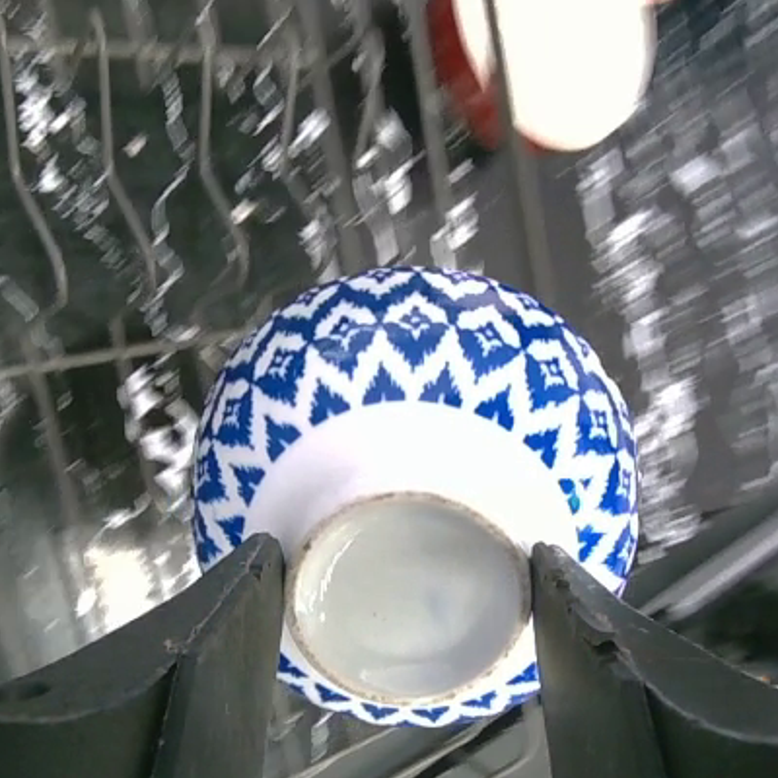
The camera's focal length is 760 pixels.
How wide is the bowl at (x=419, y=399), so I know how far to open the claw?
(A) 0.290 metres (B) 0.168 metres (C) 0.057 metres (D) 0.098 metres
D

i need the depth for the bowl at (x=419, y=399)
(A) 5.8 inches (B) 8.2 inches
A

